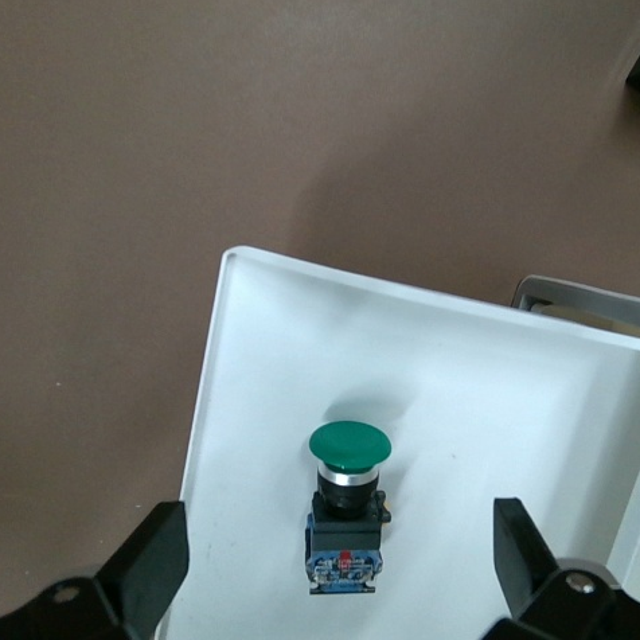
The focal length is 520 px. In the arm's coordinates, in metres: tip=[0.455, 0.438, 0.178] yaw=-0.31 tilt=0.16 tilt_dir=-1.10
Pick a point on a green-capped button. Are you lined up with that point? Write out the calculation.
Green-capped button: pixel (348, 448)
Spot straight below the gripper: (328, 397)
Offset right in the picture ≈ 0.008 m
Offset up in the picture ≈ -0.015 m
Picture right, in the arm's axes = (cos(yaw), sin(yaw)) = (cos(-0.31), sin(-0.31)) = (0.952, -0.305)
Picture up, in the arm's axes = (-sin(yaw), cos(yaw)) = (0.305, 0.952)
Move = offset right · picture right + offset up · picture up = 0.008 · (0.952, -0.305) + (-0.015) · (0.305, 0.952) = (0.003, -0.017) m
Target = tip + move = (0.455, 0.438) + (0.003, -0.017) = (0.458, 0.421) m
Length of the move = √(0.003² + (-0.017)²) = 0.017 m
Lined up (within 0.02 m)? 0.017 < 0.02, so yes
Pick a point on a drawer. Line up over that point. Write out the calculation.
Drawer: pixel (215, 385)
Spot straight below the gripper: (328, 397)
Offset right in the picture ≈ -0.053 m
Offset up in the picture ≈ 0.010 m
Picture right, in the arm's axes = (cos(yaw), sin(yaw)) = (cos(-0.31), sin(-0.31)) = (0.952, -0.305)
Picture up, in the arm's axes = (-sin(yaw), cos(yaw)) = (0.305, 0.952)
Move = offset right · picture right + offset up · picture up = -0.053 · (0.952, -0.305) + 0.010 · (0.305, 0.952) = (-0.047, 0.026) m
Target = tip + move = (0.455, 0.438) + (-0.047, 0.026) = (0.408, 0.464) m
Length of the move = √((-0.047)² + 0.026²) = 0.054 m
Lined up already (within 0.02 m)? 0.054 ≥ 0.02, so no
